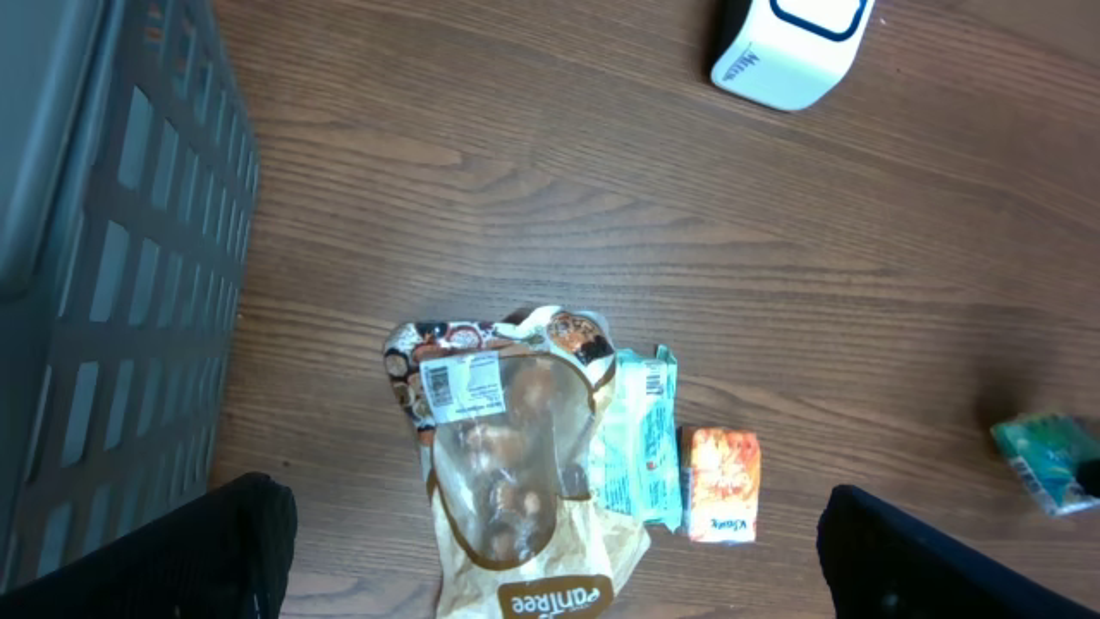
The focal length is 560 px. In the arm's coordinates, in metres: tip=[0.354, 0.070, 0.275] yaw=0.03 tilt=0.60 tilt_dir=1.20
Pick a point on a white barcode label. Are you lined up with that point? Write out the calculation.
White barcode label: pixel (459, 379)
Spot straight below the gripper: (442, 403)
Offset right in the picture ≈ 0.009 m
Offset up in the picture ≈ 0.015 m
Picture right, in the arm's axes = (cos(yaw), sin(yaw)) = (cos(0.03), sin(0.03)) = (1.000, 0.030)
Picture up, in the arm's axes = (-sin(yaw), cos(yaw)) = (-0.030, 1.000)
Move = offset right × picture right + offset up × picture up = 0.009 × (1.000, 0.030) + 0.015 × (-0.030, 1.000) = (0.009, 0.015) m
Goal = tip + move = (0.354, 0.070) + (0.009, 0.015) = (0.363, 0.085) m
Length of the move = √(0.009² + 0.015²) = 0.017 m
Lined up (within 0.02 m)? 0.017 < 0.02, so yes
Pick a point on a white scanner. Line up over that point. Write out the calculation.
White scanner: pixel (788, 45)
Spot straight below the gripper: (442, 403)
Offset right in the picture ≈ 0.223 m
Offset up in the picture ≈ 0.245 m
Picture right, in the arm's axes = (cos(yaw), sin(yaw)) = (cos(0.03), sin(0.03)) = (1.000, 0.030)
Picture up, in the arm's axes = (-sin(yaw), cos(yaw)) = (-0.030, 1.000)
Move = offset right × picture right + offset up × picture up = 0.223 × (1.000, 0.030) + 0.245 × (-0.030, 1.000) = (0.216, 0.252) m
Goal = tip + move = (0.354, 0.070) + (0.216, 0.252) = (0.570, 0.322) m
Length of the move = √(0.216² + 0.252²) = 0.332 m
Lined up before the move (within 0.02 m)? 0.332 ≥ 0.02, so no
